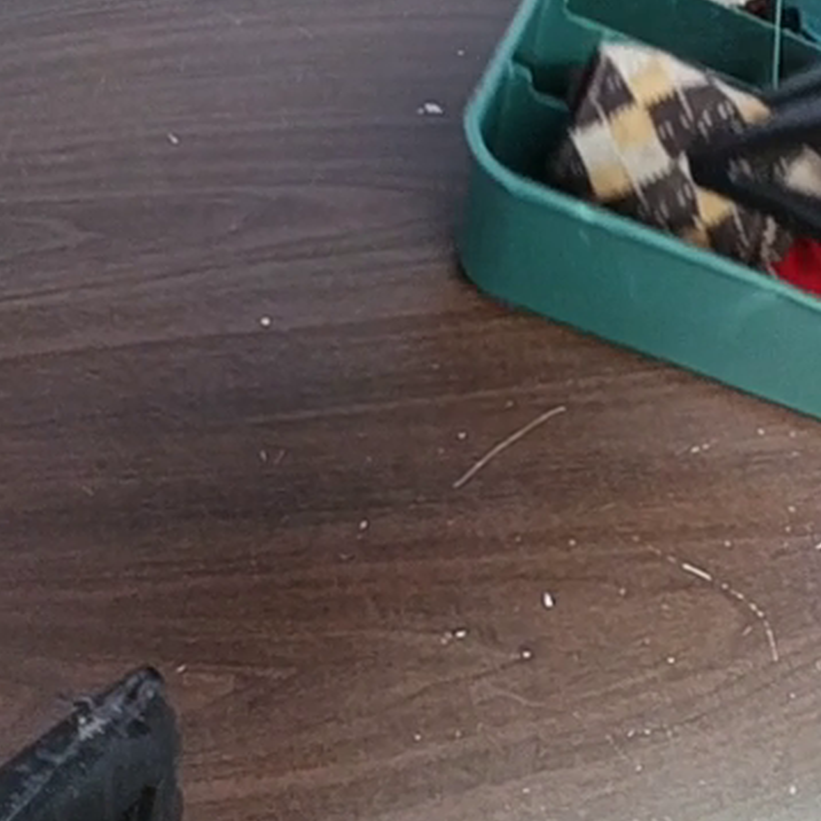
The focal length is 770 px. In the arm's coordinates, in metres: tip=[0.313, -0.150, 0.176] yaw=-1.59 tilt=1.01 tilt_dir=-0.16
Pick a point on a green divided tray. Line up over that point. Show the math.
Green divided tray: pixel (546, 251)
Spot straight below the gripper: (405, 739)
Offset right in the picture ~ 0.038 m
Offset up in the picture ~ 0.167 m
Picture right, in the arm's axes = (cos(yaw), sin(yaw)) = (cos(-1.59), sin(-1.59)) = (-0.019, -1.000)
Picture up, in the arm's axes = (-sin(yaw), cos(yaw)) = (1.000, -0.019)
Move = offset right * picture right + offset up * picture up = 0.038 * (-0.019, -1.000) + 0.167 * (1.000, -0.019) = (0.166, -0.041) m
Goal = tip + move = (0.313, -0.150) + (0.166, -0.041) = (0.479, -0.191) m
Distance to move = sqrt(0.166**2 + (-0.041)**2) = 0.171 m
Lined up before moving (within 0.02 m)? 0.171 >= 0.02, so no
